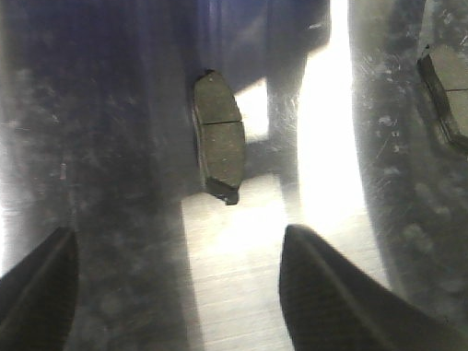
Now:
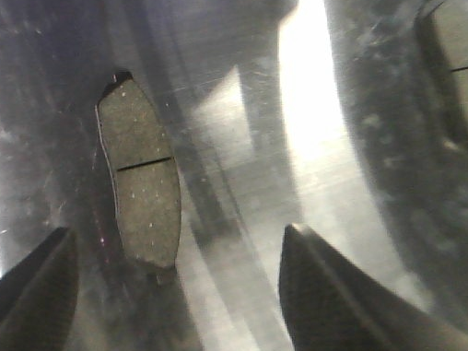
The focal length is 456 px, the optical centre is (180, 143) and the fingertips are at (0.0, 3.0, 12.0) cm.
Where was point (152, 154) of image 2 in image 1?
[228, 117]
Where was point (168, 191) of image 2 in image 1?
[237, 140]
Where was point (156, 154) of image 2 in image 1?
[230, 117]
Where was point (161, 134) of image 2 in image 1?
[234, 105]
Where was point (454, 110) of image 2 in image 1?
[447, 117]
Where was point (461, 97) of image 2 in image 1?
[452, 108]
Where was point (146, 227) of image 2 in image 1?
[221, 160]
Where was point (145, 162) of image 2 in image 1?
[223, 121]
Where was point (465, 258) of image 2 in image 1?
[457, 220]
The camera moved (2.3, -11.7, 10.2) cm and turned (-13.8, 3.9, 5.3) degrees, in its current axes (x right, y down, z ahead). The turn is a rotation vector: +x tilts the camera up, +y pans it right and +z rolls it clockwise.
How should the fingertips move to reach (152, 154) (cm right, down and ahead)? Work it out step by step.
Match in image 1: (228, 117)
Lens distortion: small
Without the rotation = (228, 117) rotated by (13.8, -3.9, -5.3) degrees = (190, 0)
Disparity in y = 0 − 154 = -154 px
Pixels from centre = 0 − 143 = -143 px
Depth = (focal length × move down − pixels from centre × move ahead) / disparity = (456 × (-11.7) − (-143) × 10.2) / (-154) = (-5335.2 − (-1458.6)) / (-154) = -3876.6 / (-154) = 25.2 cm
Right of the camera = (x − centre x) × depth / focal length = (152 − 180) × 25.2 / 456 = -1.5 cm
Down from the camera = (y − centre y) × depth / focal length = (154 − 143) × 25.2 / 456 = 0.6 cm
Offset = (right, down, depth) − fingertips = (-1.5, 0.6, 25.2) − (0.0, 3.0, 12.0) = (-1.5, -2.4, 13.2) cm
Would the fingertips close on that exact spot? no
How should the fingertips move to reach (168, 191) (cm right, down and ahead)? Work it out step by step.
Match in image 1: (237, 140)
Lens distortion: small
Without the rotation = (237, 140) rotated by (13.8, -3.9, -5.3) degrees = (201, 24)
Disparity in y = 24 − 191 = -167 px
Pixels from centre = 24 − 143 = -119 px
Depth = (focal length × move down − pixels from centre × move ahead) / disparity = (456 × (-11.7) − (-119) × 10.2) / (-167) = (-5335.2 − (-1213.8)) / (-167) = -4121.4 / (-167) = 24.7 cm
Right of the camera = (x − centre x) × depth / focal length = (168 − 180) × 24.7 / 456 = -0.6 cm
Down from the camera = (y − centre y) × depth / focal length = (191 − 143) × 24.7 / 456 = 2.6 cm
Offset = (right, down, depth) − fingertips = (-0.6, 2.6, 24.7) − (0.0, 3.0, 12.0) = (-0.6, -0.4, 12.7) cm
Would the fingertips close on that exact spot? no
